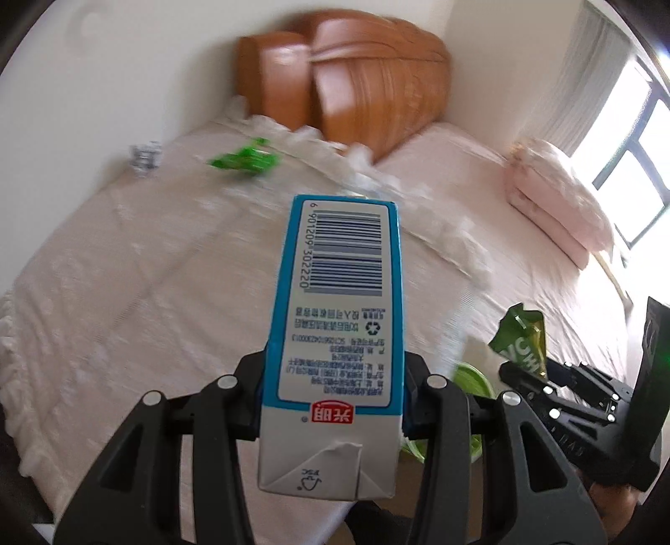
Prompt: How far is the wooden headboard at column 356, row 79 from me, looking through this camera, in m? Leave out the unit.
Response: 0.560

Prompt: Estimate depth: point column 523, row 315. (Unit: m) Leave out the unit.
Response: 0.160

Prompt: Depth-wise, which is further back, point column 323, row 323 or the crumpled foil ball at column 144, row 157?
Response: crumpled foil ball at column 144, row 157

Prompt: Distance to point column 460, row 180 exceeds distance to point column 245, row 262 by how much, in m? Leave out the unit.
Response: 0.740

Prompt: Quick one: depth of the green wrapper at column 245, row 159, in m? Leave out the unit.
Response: 0.318

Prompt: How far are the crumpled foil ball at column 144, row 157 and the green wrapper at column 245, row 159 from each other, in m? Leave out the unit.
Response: 0.208

